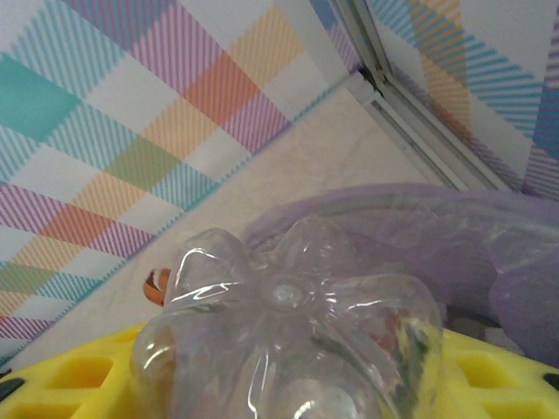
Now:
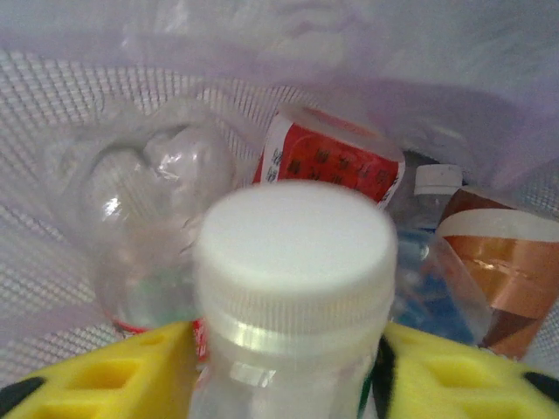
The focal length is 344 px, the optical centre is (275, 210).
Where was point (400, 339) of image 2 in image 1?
on the gripper
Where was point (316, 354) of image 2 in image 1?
out of view
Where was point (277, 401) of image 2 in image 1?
out of view
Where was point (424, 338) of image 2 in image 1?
on the gripper
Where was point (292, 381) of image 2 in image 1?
out of view
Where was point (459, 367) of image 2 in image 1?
on the gripper
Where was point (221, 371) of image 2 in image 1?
out of view
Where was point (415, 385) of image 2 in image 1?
on the gripper
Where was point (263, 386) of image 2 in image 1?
out of view
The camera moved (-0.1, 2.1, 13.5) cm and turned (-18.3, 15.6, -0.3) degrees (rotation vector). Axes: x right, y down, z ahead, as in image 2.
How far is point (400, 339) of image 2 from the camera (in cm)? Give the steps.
Same point in image 1: it moves with the camera, so can't triangulate
Depth ≈ 7.8 cm
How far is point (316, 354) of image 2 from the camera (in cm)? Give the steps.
Same point in image 1: out of view, so can't triangulate
Depth ≈ 6.5 cm
